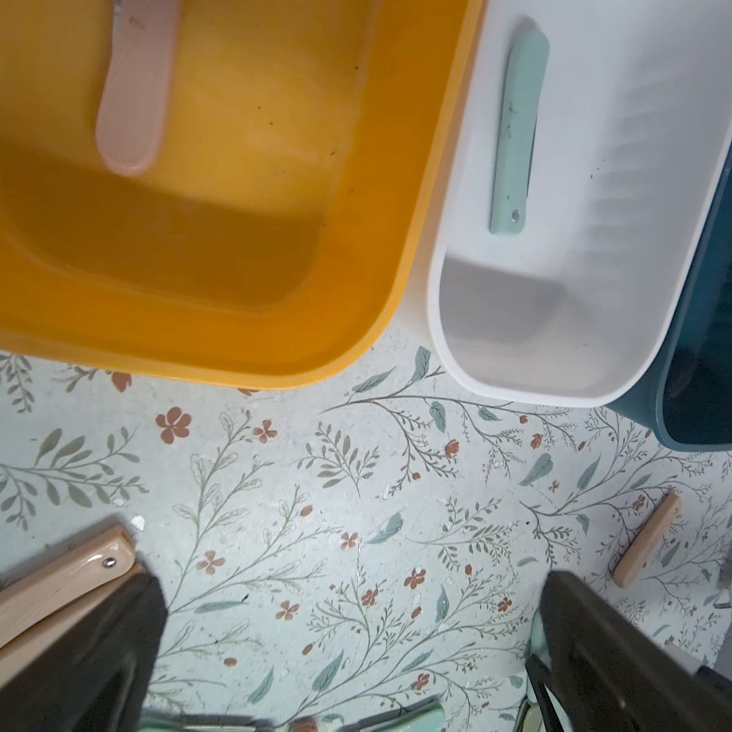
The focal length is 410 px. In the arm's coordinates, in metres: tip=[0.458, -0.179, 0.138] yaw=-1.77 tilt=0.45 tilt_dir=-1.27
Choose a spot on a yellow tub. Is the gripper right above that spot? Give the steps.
Yellow tub: pixel (218, 270)
Where the gripper would land: (263, 401)
Error right in the picture ≈ -0.017 m
Error up in the picture ≈ 0.064 m
Picture right, in the arm's axes = (cos(yaw), sin(yaw)) = (cos(-1.77), sin(-1.77)) = (-0.198, -0.980)
Picture up, in the arm's axes = (-sin(yaw), cos(yaw)) = (0.980, -0.198)
Move = error right · picture right + error up · picture up = -0.017 · (-0.198, -0.980) + 0.064 · (0.980, -0.198) = (0.066, 0.004) m
Target = tip + move = (0.458, -0.179) + (0.066, 0.004) = (0.524, -0.175) m
Distance to move = √(0.066² + 0.004²) = 0.066 m
Lined up (within 0.02 m)? 0.066 ≥ 0.02, so no
